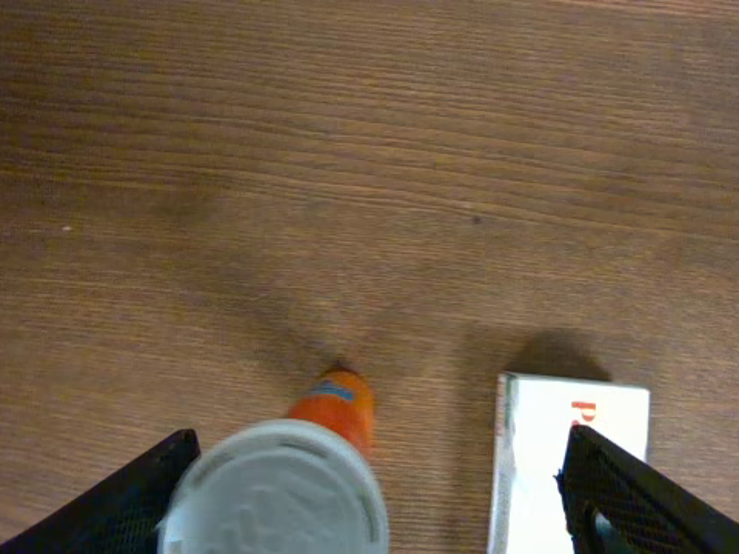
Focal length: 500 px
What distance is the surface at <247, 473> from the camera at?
7.7 centimeters.
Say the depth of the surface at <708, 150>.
22.0 centimeters.
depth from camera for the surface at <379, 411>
21.1 centimeters.
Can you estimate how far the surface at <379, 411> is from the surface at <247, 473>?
13.9 centimeters.
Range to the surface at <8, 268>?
22.2 centimeters.
